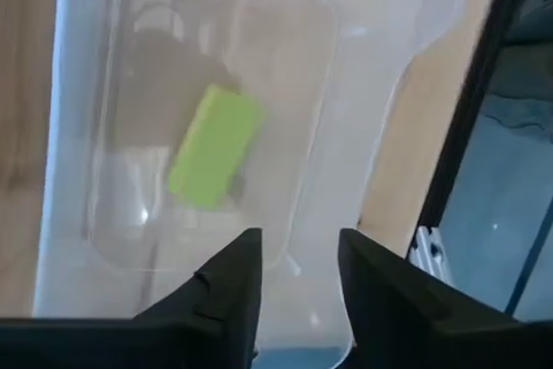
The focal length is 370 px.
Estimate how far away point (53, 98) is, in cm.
17.6
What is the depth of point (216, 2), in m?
0.185
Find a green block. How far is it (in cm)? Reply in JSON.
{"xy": [214, 145], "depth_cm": 20.8}
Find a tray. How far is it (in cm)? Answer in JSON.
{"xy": [76, 145], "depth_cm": 18.6}
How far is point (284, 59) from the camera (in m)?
0.205
